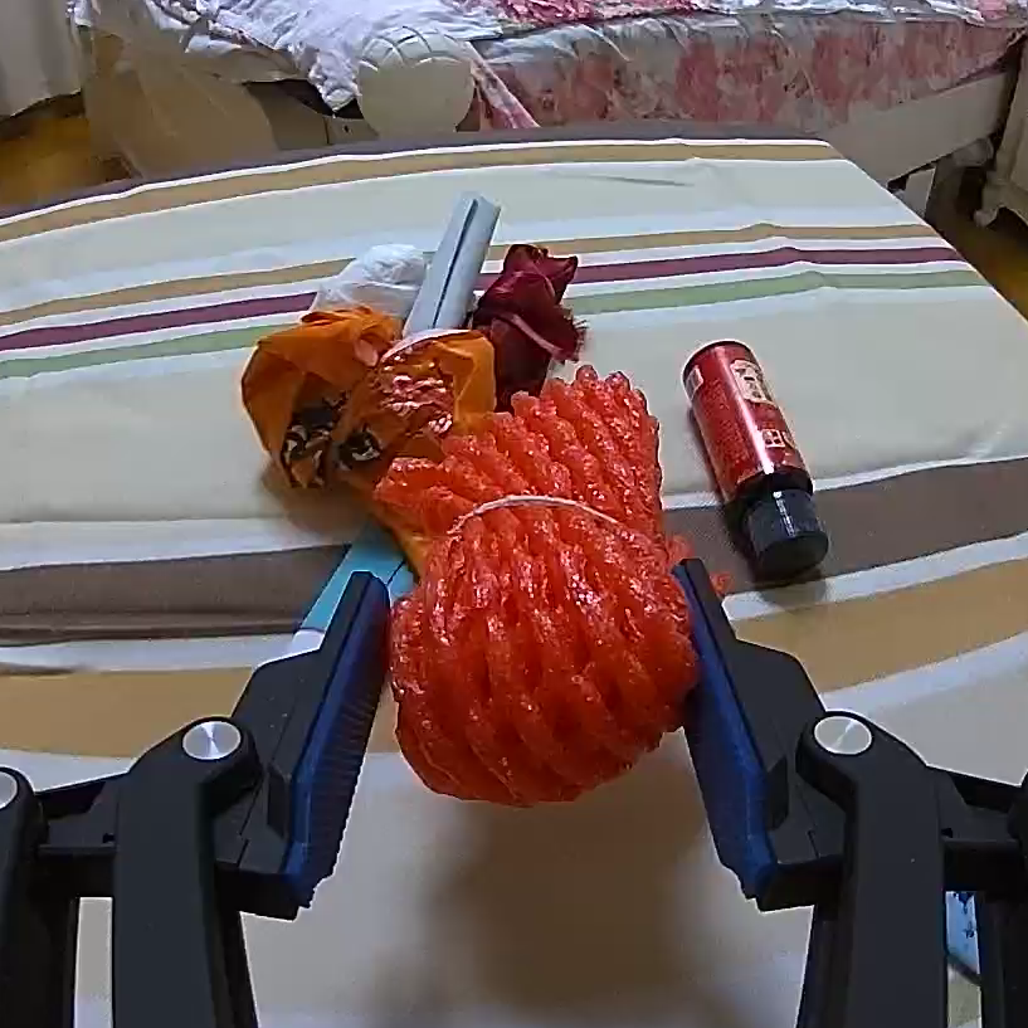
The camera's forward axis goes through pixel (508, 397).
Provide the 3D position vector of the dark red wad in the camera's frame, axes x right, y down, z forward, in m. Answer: [0.003, -0.027, 0.226]
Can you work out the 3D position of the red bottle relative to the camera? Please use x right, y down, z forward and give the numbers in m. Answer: [0.059, 0.014, 0.192]
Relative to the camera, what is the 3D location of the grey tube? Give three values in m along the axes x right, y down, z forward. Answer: [-0.021, -0.043, 0.233]
